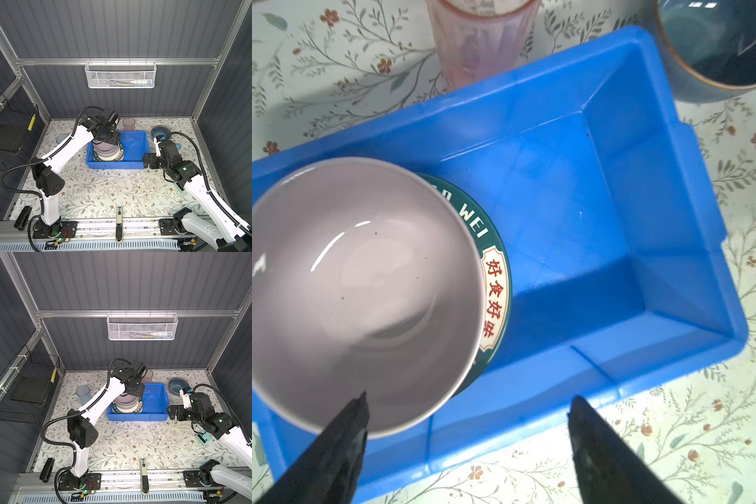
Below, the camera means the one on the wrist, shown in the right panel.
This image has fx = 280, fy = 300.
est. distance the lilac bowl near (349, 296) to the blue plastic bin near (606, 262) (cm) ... 25.4
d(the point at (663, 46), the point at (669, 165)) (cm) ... 10.9
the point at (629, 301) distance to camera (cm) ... 32.3
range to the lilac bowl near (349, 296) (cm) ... 20.8
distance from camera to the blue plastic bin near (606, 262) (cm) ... 31.9
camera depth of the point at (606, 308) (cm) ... 31.8
